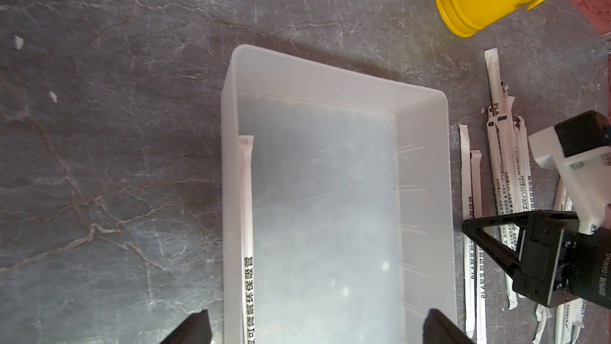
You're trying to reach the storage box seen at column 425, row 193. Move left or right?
That's right.
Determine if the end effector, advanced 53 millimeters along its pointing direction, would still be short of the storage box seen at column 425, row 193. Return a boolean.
true
